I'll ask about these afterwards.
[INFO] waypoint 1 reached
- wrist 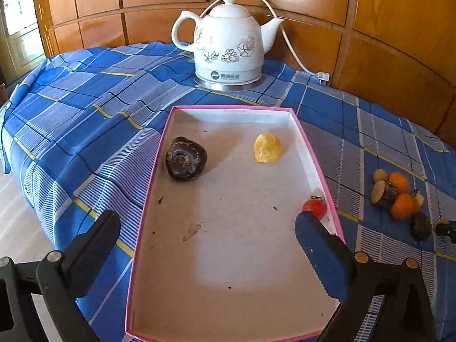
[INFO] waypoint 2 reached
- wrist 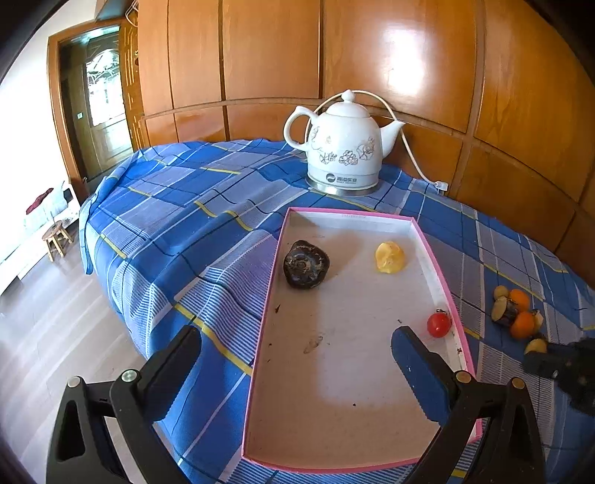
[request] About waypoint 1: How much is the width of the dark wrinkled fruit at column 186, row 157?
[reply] 4.8cm.
